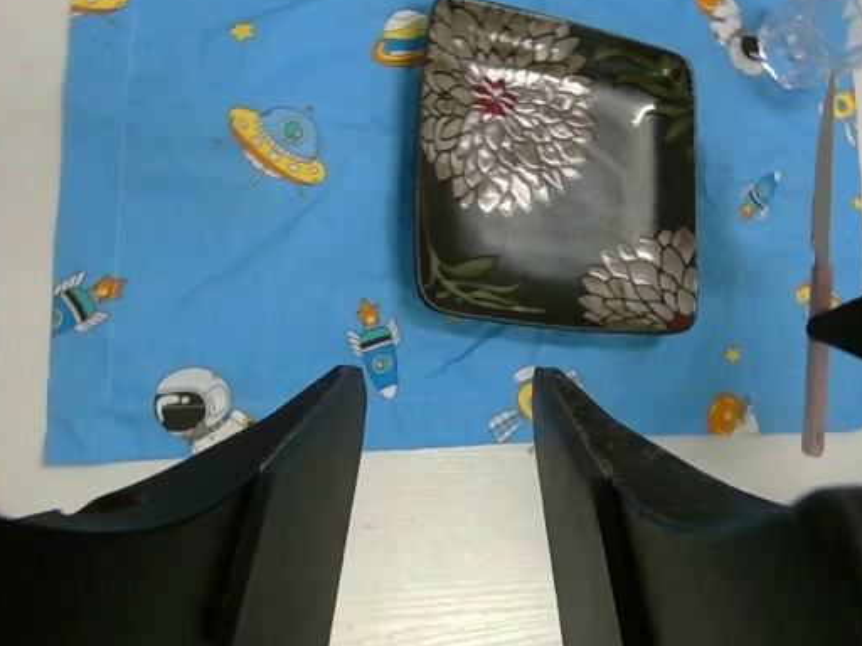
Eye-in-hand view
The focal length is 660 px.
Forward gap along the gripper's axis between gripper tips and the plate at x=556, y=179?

The plate at x=556, y=179: 24.3 cm.

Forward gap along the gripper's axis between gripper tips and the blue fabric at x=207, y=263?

The blue fabric at x=207, y=263: 15.2 cm.

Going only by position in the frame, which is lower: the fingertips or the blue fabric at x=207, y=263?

In the frame, the fingertips appear lower than the blue fabric at x=207, y=263.

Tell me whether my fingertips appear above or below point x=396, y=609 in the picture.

The fingertips appear above point x=396, y=609 in the picture.

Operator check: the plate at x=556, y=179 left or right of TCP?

For the plate at x=556, y=179, it's right.

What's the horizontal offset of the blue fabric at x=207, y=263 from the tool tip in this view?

Should be 13.0 cm to the left.

